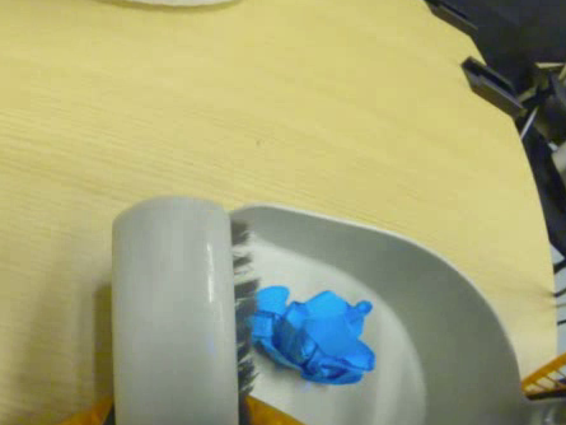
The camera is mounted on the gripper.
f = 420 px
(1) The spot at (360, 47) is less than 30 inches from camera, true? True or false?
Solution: True.
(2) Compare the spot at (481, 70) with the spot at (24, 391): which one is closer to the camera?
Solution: The spot at (24, 391).
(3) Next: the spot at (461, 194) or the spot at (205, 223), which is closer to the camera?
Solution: The spot at (205, 223).
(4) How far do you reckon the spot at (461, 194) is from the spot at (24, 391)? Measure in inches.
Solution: Around 11.8 inches.
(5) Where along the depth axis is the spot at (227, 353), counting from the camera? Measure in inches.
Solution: Around 4.4 inches.
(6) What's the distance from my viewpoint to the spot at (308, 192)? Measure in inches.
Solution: Around 8.7 inches.
